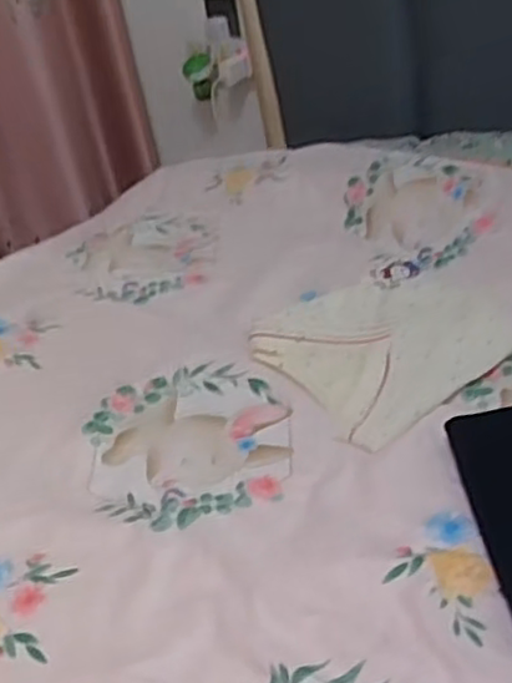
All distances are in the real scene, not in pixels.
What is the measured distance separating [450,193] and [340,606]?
0.748m

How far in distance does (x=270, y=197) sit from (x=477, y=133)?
37.5 centimetres

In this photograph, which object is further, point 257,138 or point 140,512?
point 257,138

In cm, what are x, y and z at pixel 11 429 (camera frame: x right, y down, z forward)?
(-29.5, 10.8, 100.9)

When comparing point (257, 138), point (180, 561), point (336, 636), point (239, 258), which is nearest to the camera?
point (336, 636)

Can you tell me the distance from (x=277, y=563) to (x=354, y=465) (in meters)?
0.157

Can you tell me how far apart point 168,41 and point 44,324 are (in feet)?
3.066

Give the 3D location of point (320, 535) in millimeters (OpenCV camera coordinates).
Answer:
(63, 189, 777)

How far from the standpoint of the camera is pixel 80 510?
873 mm

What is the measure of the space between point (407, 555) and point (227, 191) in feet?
2.929

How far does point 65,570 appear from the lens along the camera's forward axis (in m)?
0.804

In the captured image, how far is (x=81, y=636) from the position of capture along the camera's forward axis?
732 mm

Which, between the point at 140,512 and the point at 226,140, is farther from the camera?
the point at 226,140

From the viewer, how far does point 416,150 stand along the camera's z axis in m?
1.388

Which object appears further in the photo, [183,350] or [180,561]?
[183,350]

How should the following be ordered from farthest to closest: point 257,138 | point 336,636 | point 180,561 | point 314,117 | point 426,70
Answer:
point 257,138 > point 314,117 > point 426,70 > point 180,561 > point 336,636

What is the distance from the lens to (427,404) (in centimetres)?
92.3

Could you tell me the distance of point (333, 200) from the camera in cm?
136.9

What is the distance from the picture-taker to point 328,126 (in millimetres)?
1603

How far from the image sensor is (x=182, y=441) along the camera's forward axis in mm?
940

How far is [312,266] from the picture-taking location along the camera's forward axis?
4.037 ft

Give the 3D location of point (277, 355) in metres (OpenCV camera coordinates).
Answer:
(0.028, 0.019, 1.042)

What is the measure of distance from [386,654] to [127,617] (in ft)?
0.792
